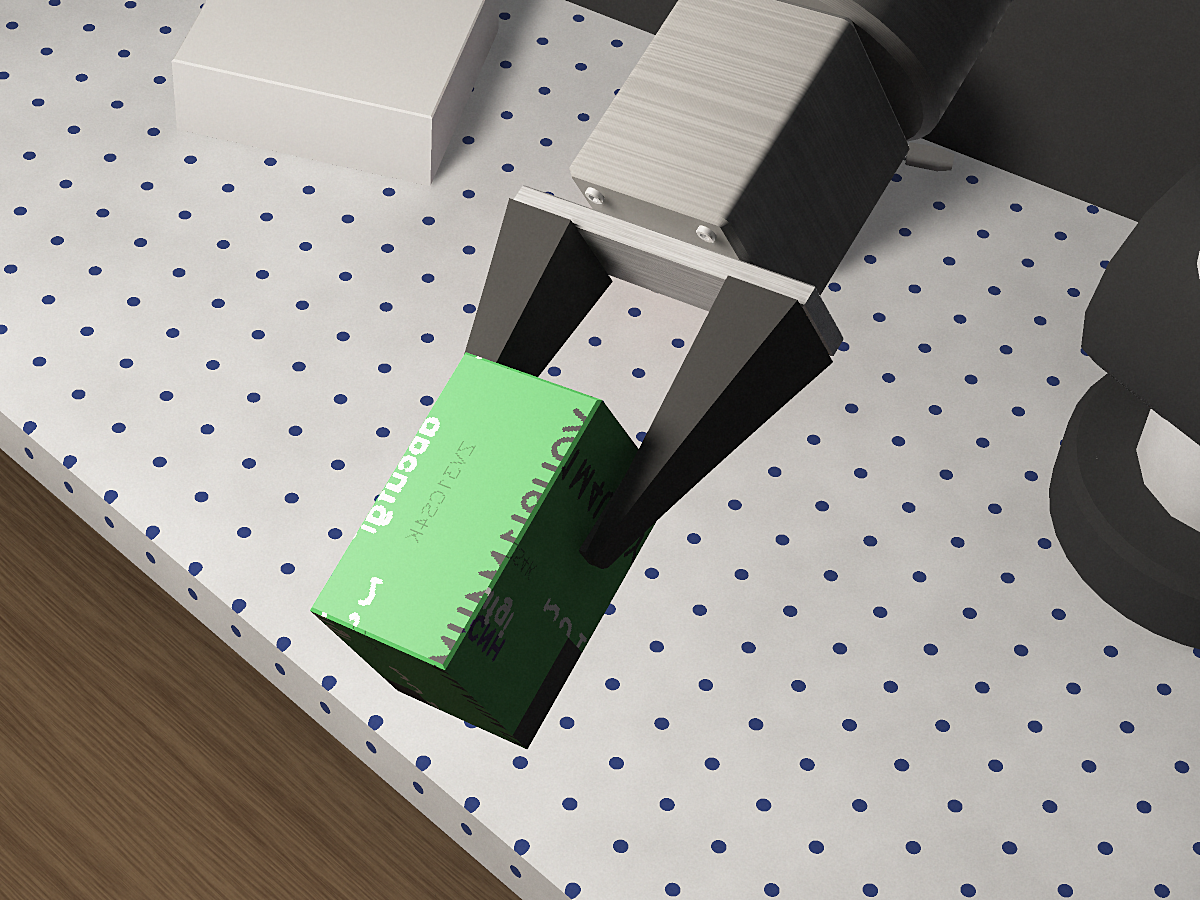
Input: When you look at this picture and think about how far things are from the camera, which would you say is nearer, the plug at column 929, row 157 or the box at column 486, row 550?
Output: The box
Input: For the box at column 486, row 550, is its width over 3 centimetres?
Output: Yes
